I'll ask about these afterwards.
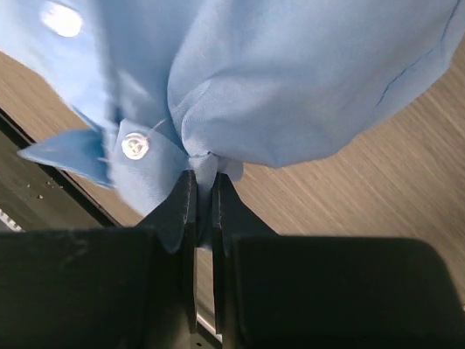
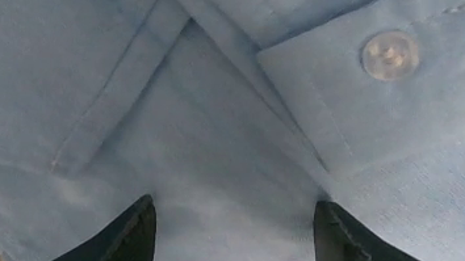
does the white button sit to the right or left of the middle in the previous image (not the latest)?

left

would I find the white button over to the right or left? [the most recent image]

right

